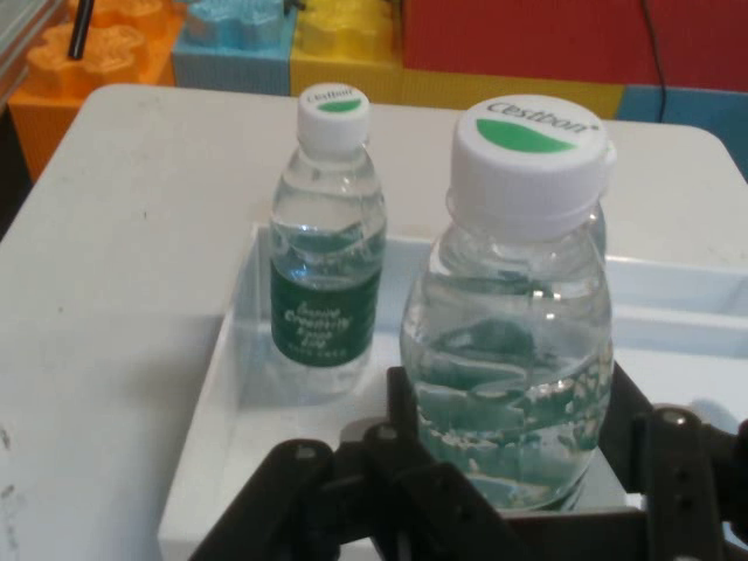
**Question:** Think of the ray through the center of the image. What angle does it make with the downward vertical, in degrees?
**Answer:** 47

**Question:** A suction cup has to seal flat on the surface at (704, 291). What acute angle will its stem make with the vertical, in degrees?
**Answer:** 79

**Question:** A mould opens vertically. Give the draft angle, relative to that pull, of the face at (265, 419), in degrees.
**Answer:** 89

